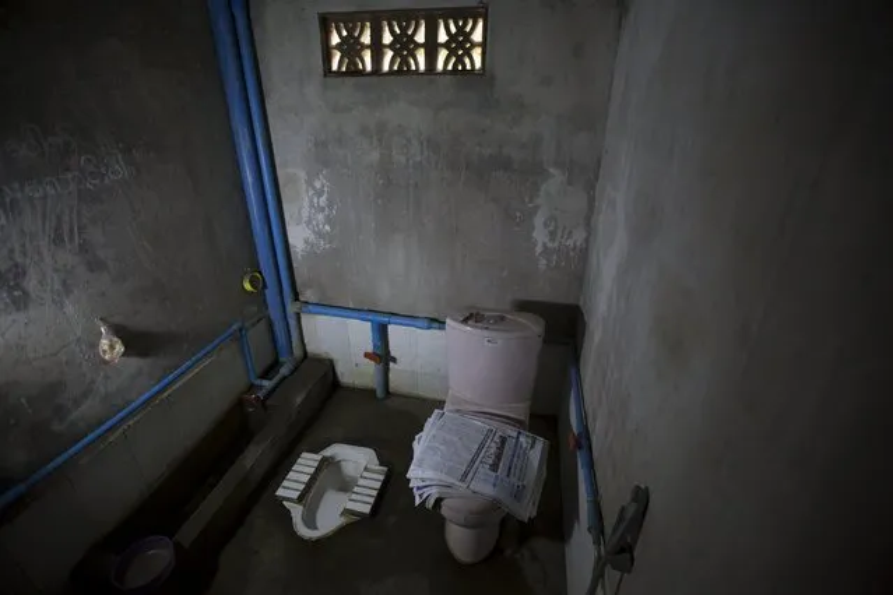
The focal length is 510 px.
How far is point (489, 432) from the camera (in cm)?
172.6
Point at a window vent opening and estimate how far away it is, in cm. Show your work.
Pixel: (404, 42)
Edges: (323, 45), (485, 39)
Apparent size = sqrt((485 - 323)^2 + (45 - 39)^2) = 162 px
Physical size ≈ 57.4 cm
Distance = focal length * physical size / apparent size = 510 * 57.4 / 162 = 180.7 cm
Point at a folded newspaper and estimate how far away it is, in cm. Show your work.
Pixel: (478, 463)
Edges: (412, 450), (544, 475)
Apparent size = sqrt((544 - 412)^2 + (475 - 450)^2) = 134 px
Physical size ≈ 42.6 cm
Distance = focal length * physical size / apparent size = 510 * 42.6 / 134 = 162.1 cm
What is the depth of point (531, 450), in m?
1.671
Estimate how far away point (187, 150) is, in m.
1.810
